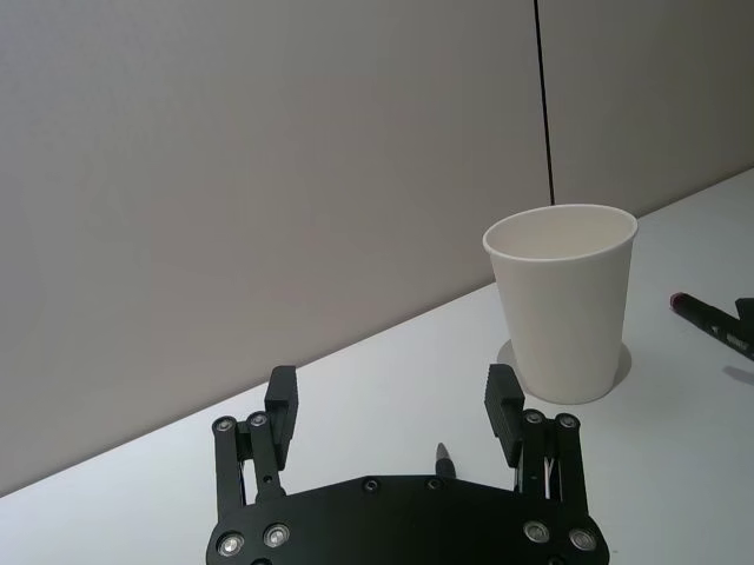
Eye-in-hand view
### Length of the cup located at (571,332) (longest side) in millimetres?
133 millimetres

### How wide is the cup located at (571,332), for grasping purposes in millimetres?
70 millimetres

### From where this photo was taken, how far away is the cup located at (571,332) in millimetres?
272 millimetres

